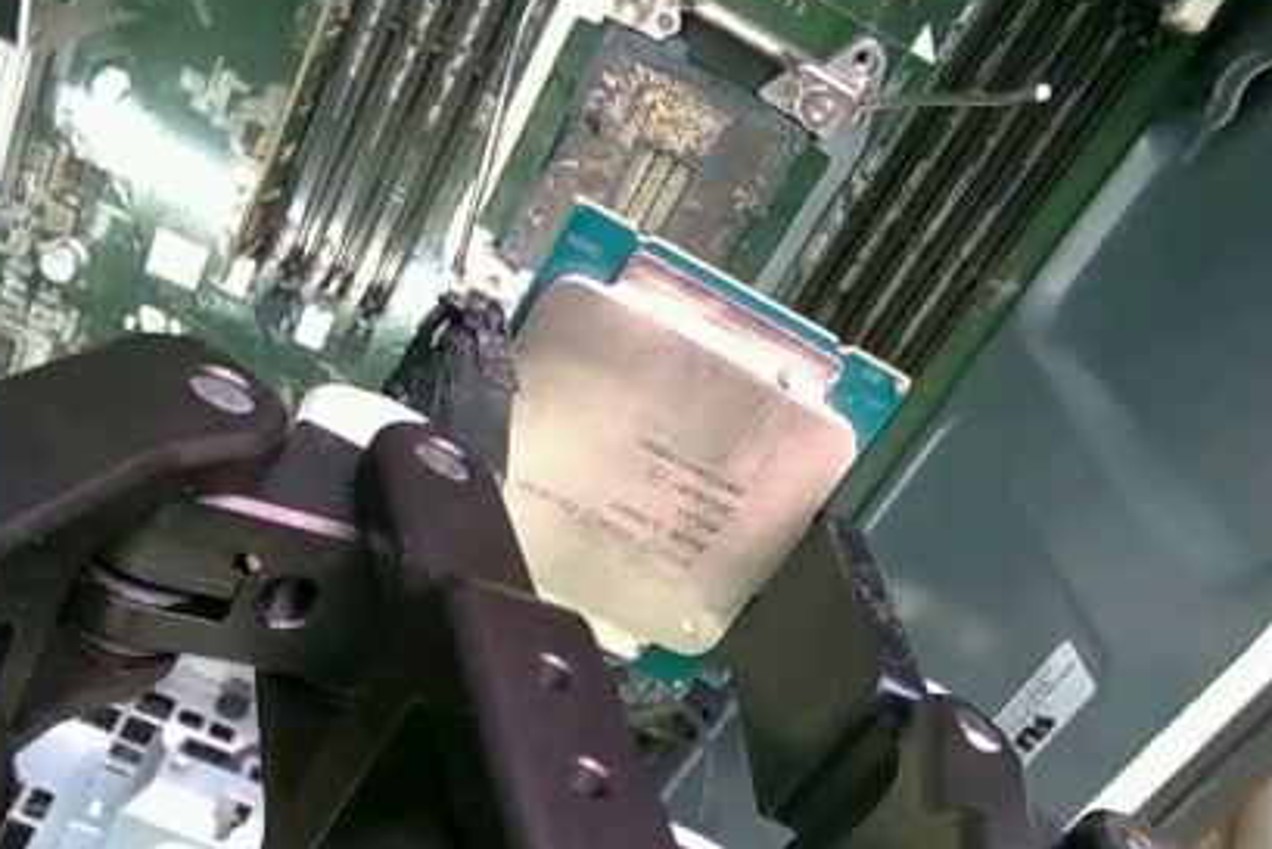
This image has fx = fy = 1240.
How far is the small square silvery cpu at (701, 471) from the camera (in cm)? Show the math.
Actual size ≈ 4.2 cm
Edges: (514, 363), (805, 531)
Size in pixels = sqrt((805 - 514)^2 + (531 - 363)^2) = 336 px
Depth = focal length * actual size / size in pixels = 1240 * 4.2 / 336 = 15.5 cm
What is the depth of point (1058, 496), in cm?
25.1
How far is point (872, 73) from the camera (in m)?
0.271
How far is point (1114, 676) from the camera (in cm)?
21.1
